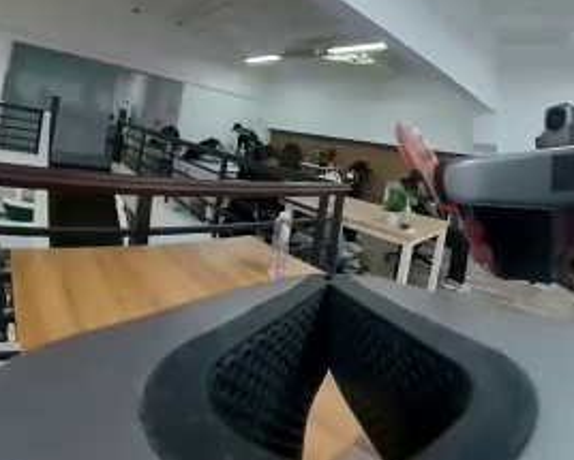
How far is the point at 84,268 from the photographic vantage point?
855mm

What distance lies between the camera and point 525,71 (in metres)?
2.817

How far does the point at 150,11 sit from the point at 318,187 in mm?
4905

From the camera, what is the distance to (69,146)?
186.95 inches

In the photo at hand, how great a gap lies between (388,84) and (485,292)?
3.172 m

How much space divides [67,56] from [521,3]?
6135 millimetres

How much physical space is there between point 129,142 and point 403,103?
169.56 inches

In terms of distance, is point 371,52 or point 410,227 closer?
point 410,227

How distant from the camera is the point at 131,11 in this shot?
4156 mm

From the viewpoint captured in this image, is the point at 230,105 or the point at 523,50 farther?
the point at 230,105

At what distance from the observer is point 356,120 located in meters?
4.698

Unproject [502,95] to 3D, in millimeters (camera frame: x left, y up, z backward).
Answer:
(-2546, 1454, -3073)

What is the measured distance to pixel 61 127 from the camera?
4544 mm

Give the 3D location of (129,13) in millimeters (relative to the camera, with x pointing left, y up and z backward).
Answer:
(2636, 3186, -4154)

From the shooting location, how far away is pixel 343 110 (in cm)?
482.9

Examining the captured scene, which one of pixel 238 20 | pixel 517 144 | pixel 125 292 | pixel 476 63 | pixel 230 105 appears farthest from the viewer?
pixel 230 105

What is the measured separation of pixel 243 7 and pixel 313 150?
8.472 feet

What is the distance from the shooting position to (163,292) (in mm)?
864

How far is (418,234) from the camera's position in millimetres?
1730

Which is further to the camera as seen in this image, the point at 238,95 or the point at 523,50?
the point at 238,95

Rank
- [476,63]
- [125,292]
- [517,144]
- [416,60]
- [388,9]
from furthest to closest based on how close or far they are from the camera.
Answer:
1. [517,144]
2. [476,63]
3. [416,60]
4. [388,9]
5. [125,292]

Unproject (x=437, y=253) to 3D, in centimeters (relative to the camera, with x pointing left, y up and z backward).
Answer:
(-99.3, -19.8, -209.2)

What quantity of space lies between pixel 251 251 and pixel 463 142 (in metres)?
3.624
